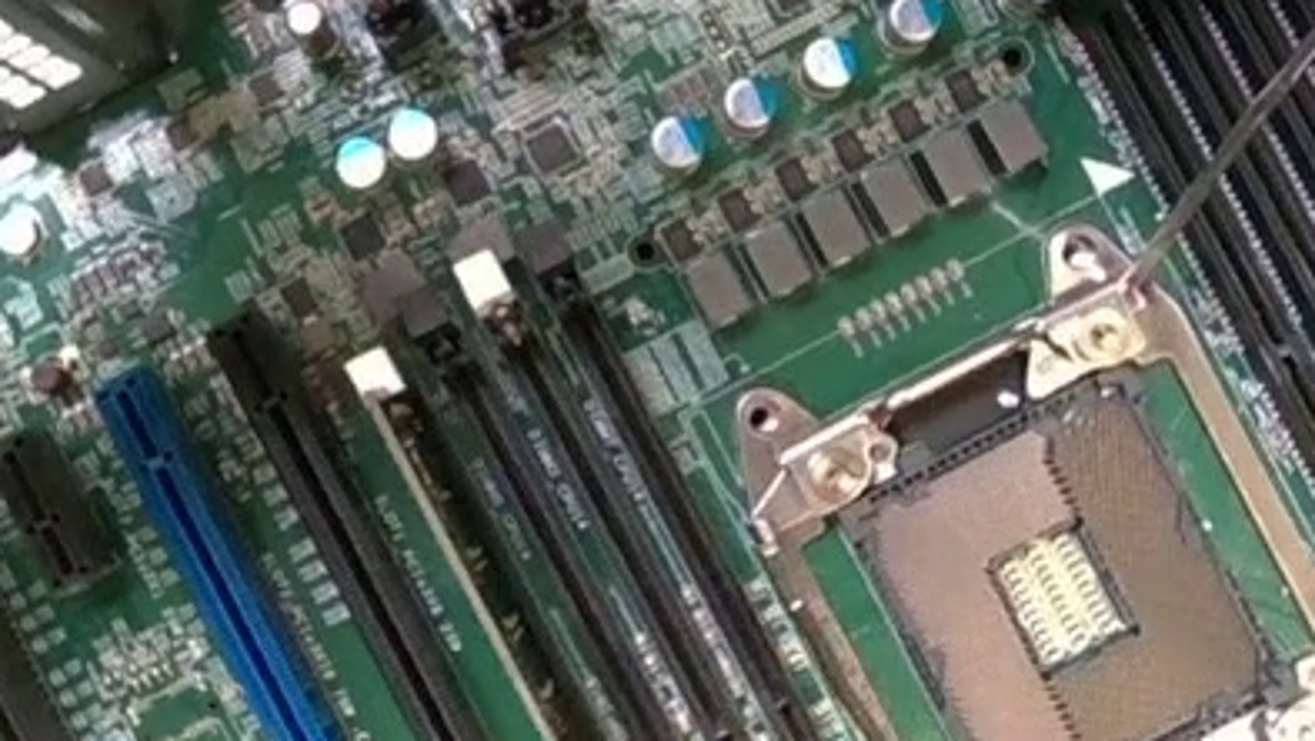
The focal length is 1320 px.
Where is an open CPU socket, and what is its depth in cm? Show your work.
Location: (1083, 595)
Edge pixels: (852, 724), (1283, 496)
Size in pixels = √((1283 - 852)² + (724 - 496)²) = 488 px
Real size ≈ 7.8 cm
Distance from the camera = focal length × real size / size in pixels = 1320 × 7.8 / 488 = 21.1 cm
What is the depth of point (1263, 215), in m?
0.204
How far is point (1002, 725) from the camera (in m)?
0.209
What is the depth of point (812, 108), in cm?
21.3
